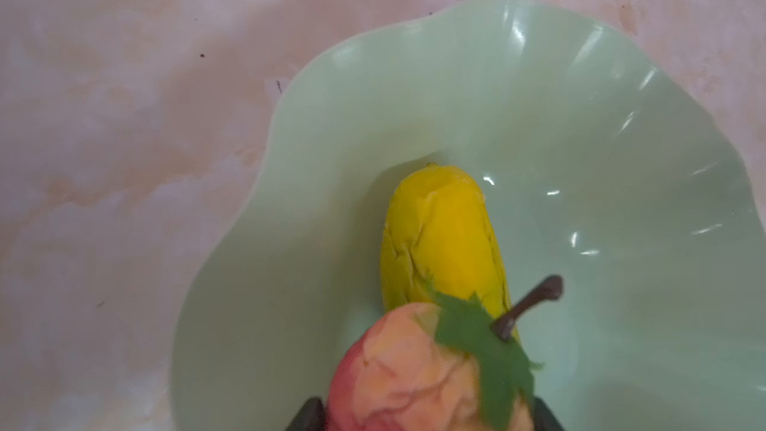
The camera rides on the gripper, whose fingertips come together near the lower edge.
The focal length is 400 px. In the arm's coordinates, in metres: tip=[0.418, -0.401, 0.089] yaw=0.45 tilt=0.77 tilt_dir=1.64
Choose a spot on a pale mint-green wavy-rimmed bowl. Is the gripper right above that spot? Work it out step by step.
Pale mint-green wavy-rimmed bowl: pixel (504, 87)
Where the gripper would land: (420, 422)
Gap right in the picture: about 0.048 m
Gap up in the picture: about 0.104 m
Picture right, in the arm's axes = (cos(yaw), sin(yaw)) = (cos(0.45), sin(0.45)) = (0.900, 0.435)
Picture up, in the arm's axes = (-sin(yaw), cos(yaw)) = (-0.435, 0.900)
Move = gap right * picture right + gap up * picture up = 0.048 * (0.900, 0.435) + 0.104 * (-0.435, 0.900) = (-0.002, 0.114) m
Target = tip + move = (0.418, -0.401) + (-0.002, 0.114) = (0.416, -0.287) m
Distance to move = sqrt((-0.002)^2 + 0.114^2) = 0.114 m
Lined up (within 0.02 m)? 0.114 >= 0.02, so no
